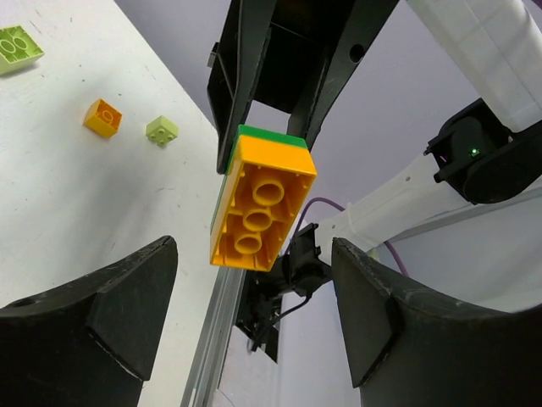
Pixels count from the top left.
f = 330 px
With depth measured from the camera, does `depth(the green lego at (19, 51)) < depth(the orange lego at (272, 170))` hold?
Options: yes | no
no
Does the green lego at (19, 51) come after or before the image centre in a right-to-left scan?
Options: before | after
after
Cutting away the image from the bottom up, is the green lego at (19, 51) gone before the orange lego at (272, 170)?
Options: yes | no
no
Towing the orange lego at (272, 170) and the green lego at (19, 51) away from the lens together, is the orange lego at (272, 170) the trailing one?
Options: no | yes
yes
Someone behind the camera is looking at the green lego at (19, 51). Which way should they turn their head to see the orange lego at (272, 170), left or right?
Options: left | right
right
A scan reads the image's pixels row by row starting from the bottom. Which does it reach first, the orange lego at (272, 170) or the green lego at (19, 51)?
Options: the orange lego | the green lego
the orange lego
